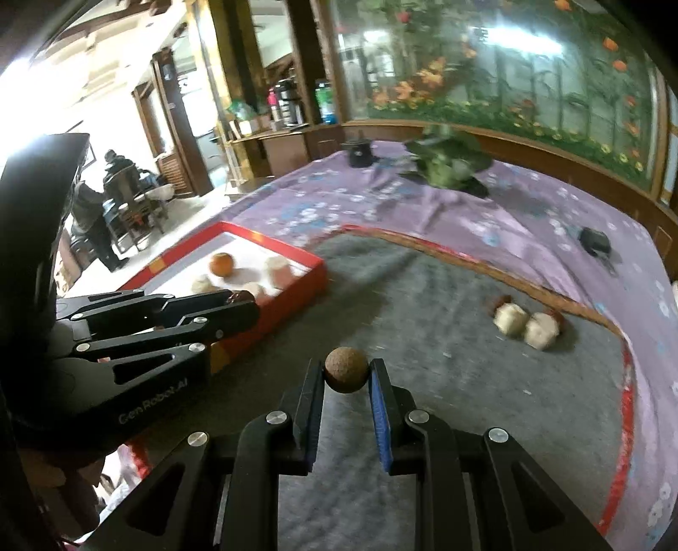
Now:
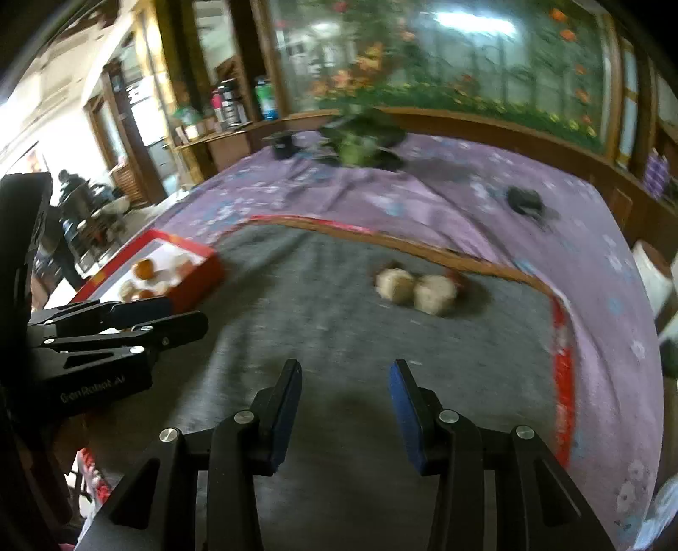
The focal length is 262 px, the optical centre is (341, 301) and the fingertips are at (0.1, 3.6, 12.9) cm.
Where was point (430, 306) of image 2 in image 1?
[539, 341]
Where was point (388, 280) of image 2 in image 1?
[506, 314]
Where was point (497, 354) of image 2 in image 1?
[584, 387]
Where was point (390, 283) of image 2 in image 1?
[508, 317]
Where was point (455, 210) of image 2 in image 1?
[545, 247]
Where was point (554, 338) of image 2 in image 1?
[623, 375]
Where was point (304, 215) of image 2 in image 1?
[405, 233]
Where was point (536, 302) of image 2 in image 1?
[611, 343]
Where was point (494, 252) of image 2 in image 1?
[578, 292]
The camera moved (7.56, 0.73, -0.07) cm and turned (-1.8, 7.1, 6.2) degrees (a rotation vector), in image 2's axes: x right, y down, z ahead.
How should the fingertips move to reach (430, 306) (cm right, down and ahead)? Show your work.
Match in image 1: (539, 341)
Lens distortion: too large to triangulate
Estimated depth ≈ 18.9 cm
Right of the camera ≈ 6.7 cm
Down from the camera ≈ 0.4 cm
From the fingertips = (right, down, depth) − fingertips = (6.7, 0.4, 18.9) − (0.1, 3.6, 12.9) = (6.6, -3.2, 6.0) cm
Between the fingers? no
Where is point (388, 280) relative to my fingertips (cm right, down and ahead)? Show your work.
Match in image 1: (506, 314)
Lens distortion: too large to triangulate
Estimated depth ≈ 19.7 cm
Right of the camera = (x − centre x) × depth / focal length = (388 − 341) × 19.7 / 262 = 3.5 cm
Down from the camera = (y − centre y) × depth / focal length = (280 − 301) × 19.7 / 262 = -1.6 cm
From the fingertips = (right, down, depth) − fingertips = (3.5, -1.6, 19.7) − (0.1, 3.6, 12.9) = (3.4, -5.2, 6.8) cm
Between the fingers? no
